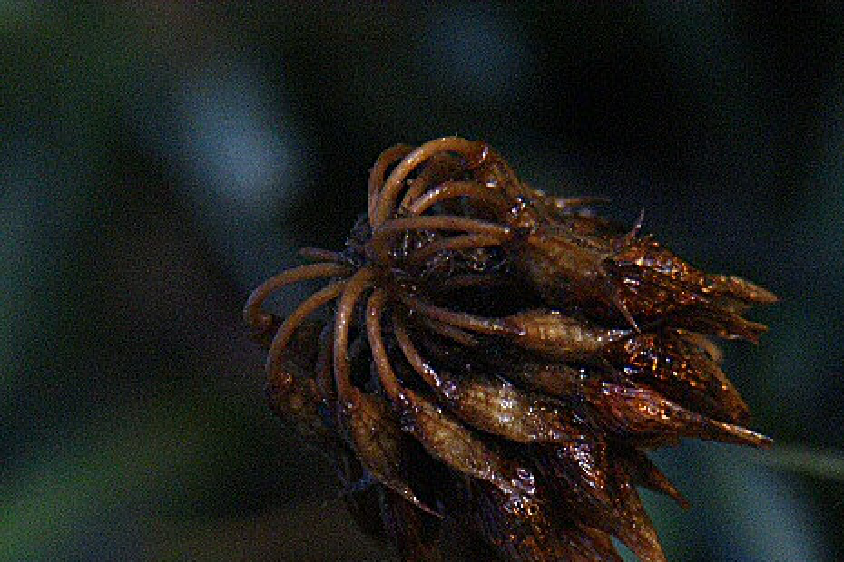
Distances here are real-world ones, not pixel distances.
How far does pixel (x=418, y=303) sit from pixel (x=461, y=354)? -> about 0.1 inches
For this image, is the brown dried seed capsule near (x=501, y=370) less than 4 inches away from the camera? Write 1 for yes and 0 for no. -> 1
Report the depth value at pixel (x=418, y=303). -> about 2.3 inches
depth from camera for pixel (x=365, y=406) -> about 2.3 inches
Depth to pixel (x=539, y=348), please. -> about 2.3 inches
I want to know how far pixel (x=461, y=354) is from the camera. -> about 2.4 inches
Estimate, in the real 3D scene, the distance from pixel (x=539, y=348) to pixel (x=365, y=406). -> about 0.2 inches
